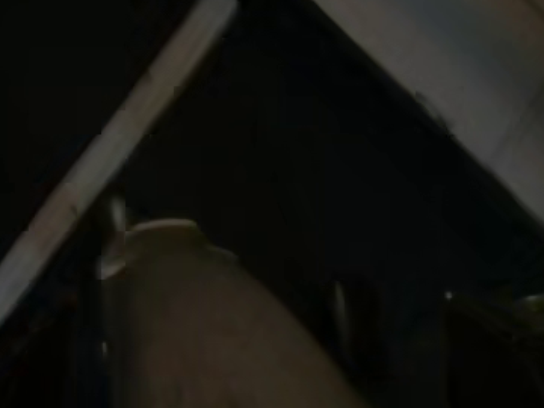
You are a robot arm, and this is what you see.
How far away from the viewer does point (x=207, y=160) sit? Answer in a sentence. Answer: From where the picture was taken, point (x=207, y=160) is about 56.6 centimeters away.
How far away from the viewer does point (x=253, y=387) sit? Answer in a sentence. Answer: From where the picture was taken, point (x=253, y=387) is about 12.3 centimeters away.
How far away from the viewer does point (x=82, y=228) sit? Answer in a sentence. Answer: From where the picture was taken, point (x=82, y=228) is about 53.4 centimeters away.
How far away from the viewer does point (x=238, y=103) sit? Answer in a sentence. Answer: From where the picture was taken, point (x=238, y=103) is about 57.2 centimeters away.
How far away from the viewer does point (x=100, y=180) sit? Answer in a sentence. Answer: From where the picture was taken, point (x=100, y=180) is about 53.6 centimeters away.
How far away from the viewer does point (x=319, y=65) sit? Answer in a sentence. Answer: From where the picture was taken, point (x=319, y=65) is about 60.0 centimeters away.
